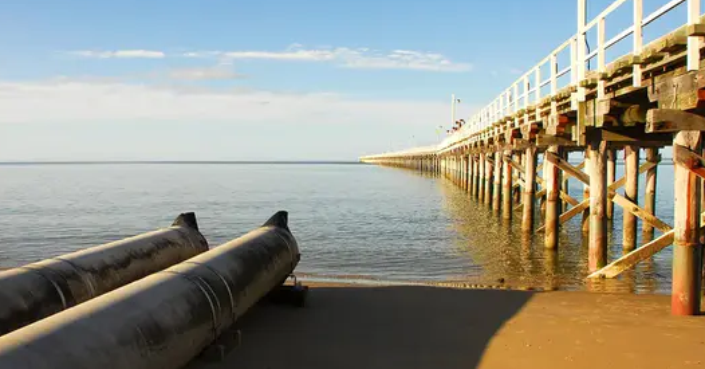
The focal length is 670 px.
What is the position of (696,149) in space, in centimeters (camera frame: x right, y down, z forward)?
(445, -45, 876)

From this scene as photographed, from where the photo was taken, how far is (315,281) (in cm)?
1361

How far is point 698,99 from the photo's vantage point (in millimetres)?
7604

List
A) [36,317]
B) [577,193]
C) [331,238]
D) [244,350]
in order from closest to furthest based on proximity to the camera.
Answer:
[36,317]
[244,350]
[331,238]
[577,193]

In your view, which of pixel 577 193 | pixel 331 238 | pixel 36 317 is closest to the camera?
pixel 36 317

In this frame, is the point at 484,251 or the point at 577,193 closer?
the point at 484,251

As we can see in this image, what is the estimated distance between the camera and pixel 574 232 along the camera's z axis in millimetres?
23408

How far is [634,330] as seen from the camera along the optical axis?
340 inches

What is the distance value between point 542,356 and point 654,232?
17.6 meters

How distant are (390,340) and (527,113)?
11.9 m

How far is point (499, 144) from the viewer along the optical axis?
82.1 feet

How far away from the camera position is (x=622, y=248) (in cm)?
2001

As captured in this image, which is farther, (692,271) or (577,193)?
(577,193)

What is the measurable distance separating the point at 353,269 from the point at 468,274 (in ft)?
9.60

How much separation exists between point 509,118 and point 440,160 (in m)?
55.6

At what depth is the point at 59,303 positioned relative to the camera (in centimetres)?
704

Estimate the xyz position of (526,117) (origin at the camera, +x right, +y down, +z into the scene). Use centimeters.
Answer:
(489, -189, 1897)

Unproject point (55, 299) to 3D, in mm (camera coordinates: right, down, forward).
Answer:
(-3155, 1225, 7010)

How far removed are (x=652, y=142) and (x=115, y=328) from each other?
14.5 metres

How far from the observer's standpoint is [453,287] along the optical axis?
482 inches

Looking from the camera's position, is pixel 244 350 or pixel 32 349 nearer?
pixel 32 349

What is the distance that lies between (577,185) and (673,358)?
65.9 meters

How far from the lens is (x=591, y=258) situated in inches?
567
